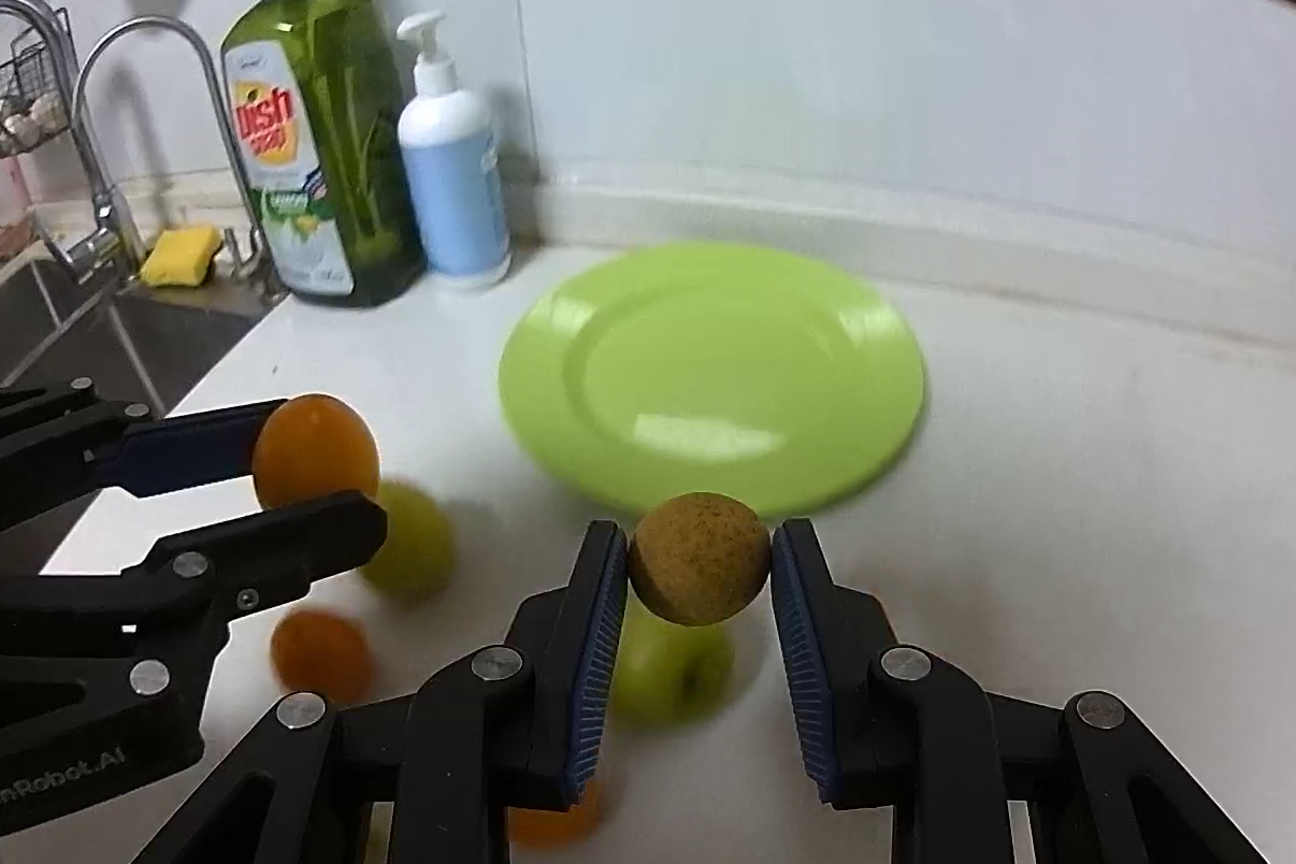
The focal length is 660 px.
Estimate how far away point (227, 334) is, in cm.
43.6
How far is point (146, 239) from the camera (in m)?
0.55
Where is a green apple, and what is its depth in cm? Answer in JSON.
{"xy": [411, 569], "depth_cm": 22.8}
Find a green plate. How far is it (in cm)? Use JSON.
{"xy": [757, 374], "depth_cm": 35.2}
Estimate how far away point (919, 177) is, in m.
0.40
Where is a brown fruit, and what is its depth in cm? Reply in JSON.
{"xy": [697, 553], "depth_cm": 11.5}
